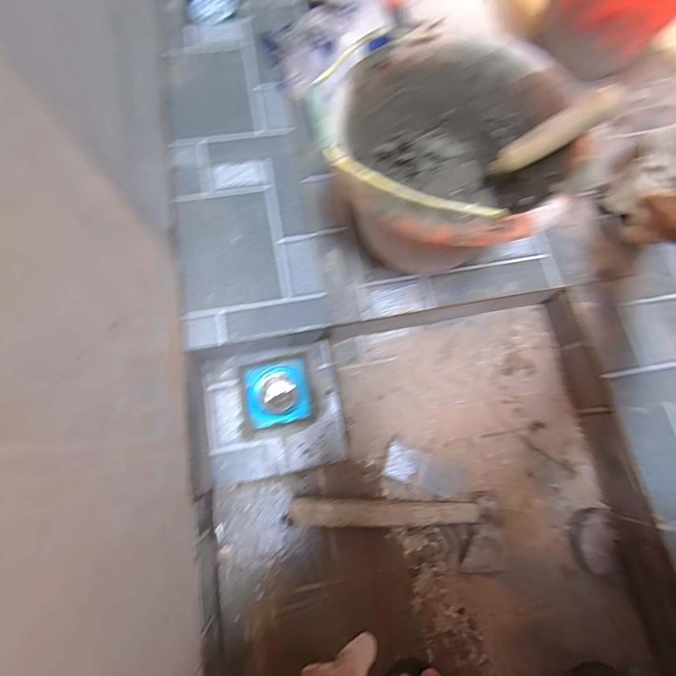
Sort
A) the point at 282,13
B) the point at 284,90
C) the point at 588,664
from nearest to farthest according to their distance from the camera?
the point at 588,664
the point at 284,90
the point at 282,13

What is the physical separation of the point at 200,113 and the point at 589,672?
1.035 meters

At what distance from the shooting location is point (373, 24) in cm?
65.2

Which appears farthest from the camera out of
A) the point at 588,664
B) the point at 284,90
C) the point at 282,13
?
the point at 282,13

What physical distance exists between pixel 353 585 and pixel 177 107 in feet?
2.731

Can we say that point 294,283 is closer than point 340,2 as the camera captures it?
Yes

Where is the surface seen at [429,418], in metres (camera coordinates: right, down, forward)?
(0.149, 0.130, 0.601)

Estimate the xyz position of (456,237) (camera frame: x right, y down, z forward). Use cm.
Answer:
(12.1, -10.2, 37.8)

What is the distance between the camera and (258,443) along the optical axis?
1.924 feet

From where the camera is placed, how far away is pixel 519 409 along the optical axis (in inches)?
24.00

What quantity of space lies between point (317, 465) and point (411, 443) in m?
0.153

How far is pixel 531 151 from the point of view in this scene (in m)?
0.433

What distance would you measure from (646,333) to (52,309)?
28.87 inches

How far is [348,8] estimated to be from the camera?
0.674 meters

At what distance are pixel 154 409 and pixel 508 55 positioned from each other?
585mm

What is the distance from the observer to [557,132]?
41.1cm

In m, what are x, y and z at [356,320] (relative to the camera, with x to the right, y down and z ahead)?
(0.028, -0.027, 0.555)

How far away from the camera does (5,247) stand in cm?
25.8

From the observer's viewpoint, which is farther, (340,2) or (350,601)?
(340,2)

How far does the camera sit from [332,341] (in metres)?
0.624

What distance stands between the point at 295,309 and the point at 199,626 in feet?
1.343

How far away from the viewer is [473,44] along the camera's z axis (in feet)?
1.503
